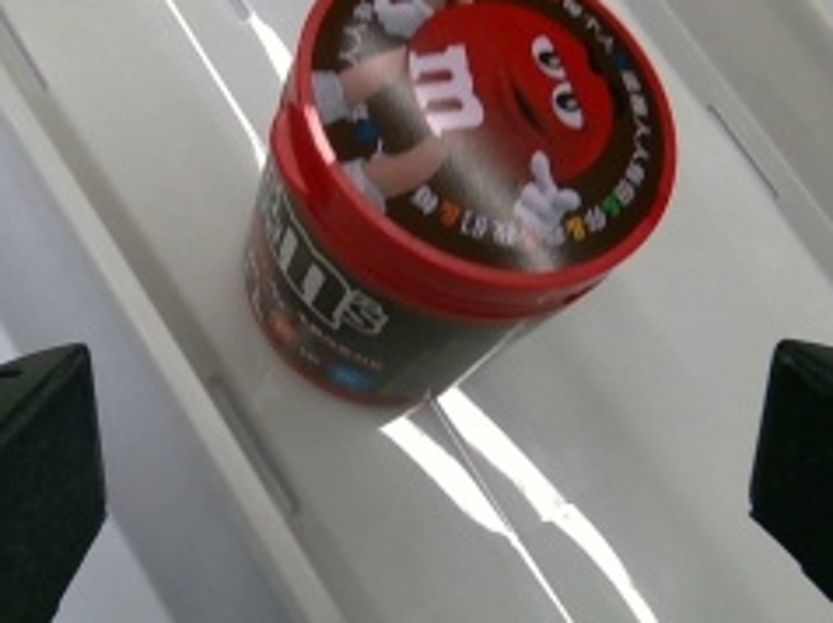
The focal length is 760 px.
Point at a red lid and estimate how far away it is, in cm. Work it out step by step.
Pixel: (477, 127)
Edges: (302, 46), (656, 223)
Size in the image = √((656 - 302)² + (223 - 46)²) = 396 px
Real size ≈ 6.1 cm
Depth = focal length · real size / size in the image = 760 · 6.1 / 396 = 11.7 cm
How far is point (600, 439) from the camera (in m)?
0.189
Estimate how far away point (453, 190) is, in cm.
10.9
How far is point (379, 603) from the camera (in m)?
0.164
